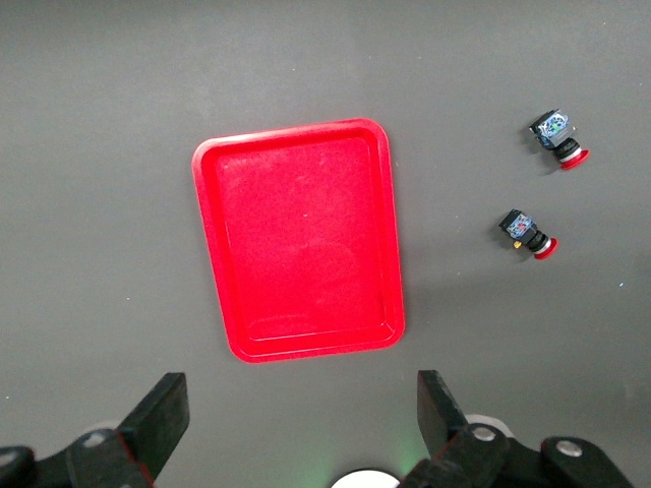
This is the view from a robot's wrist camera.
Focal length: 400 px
Prompt: Distance of pixel 301,229 from the lens?
Response: About 57.2 cm

Prompt: I'd like the distance from the camera to the red tray at 300,238.
Response: About 57.5 cm

Prompt: Give the depth of pixel 249,71 relative to the camera.
Response: About 52.3 cm

Prompt: please estimate depth for pixel 125,150
Response: About 54.6 cm

Prompt: Let me know the depth of pixel 66,245.
Response: About 57.8 cm

